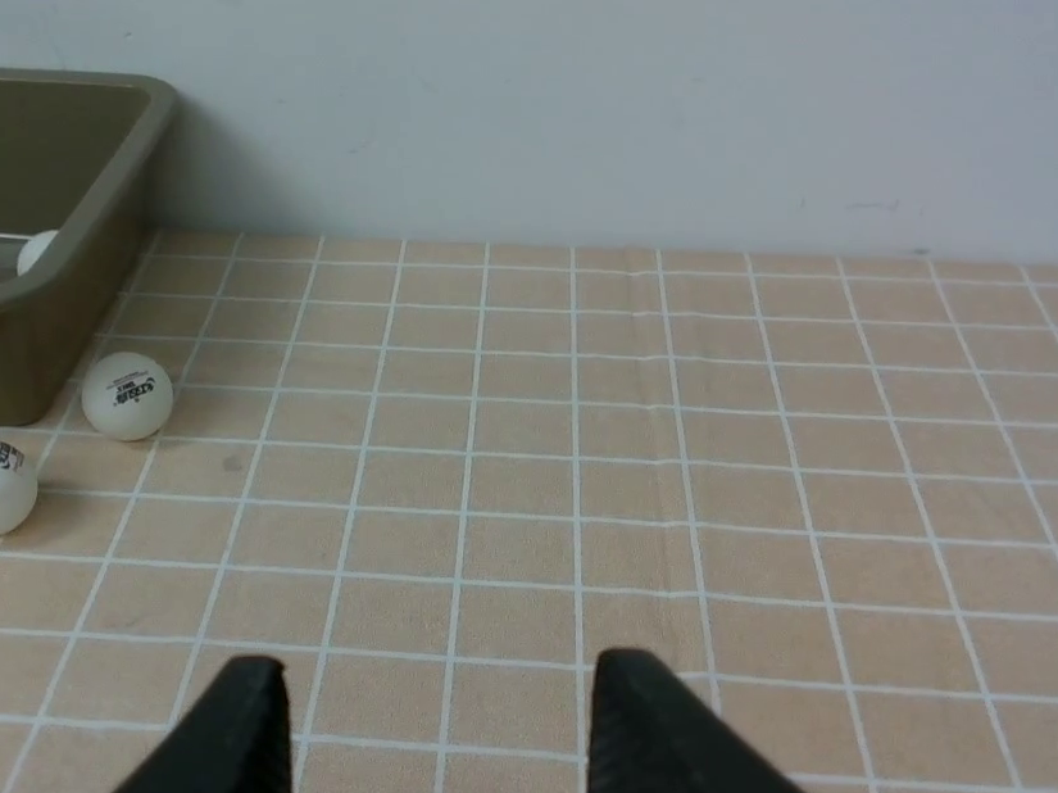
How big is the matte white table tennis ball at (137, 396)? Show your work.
Real span ≈ 3.9 cm
Endpoints: (81, 396), (172, 396)
Span in pixels = 172 - 81 = 91 px
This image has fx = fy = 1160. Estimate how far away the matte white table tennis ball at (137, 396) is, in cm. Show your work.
Depth = focal length × real span / span in pixels = 1160 × 3.9 / 91 = 49.7 cm
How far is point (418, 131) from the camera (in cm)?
63.0
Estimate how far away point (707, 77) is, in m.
0.592
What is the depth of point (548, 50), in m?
0.592
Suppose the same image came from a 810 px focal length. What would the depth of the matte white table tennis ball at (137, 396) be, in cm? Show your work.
Depth = focal length × real span / span in pixels = 810 × 3.9 / 91 = 34.7 cm
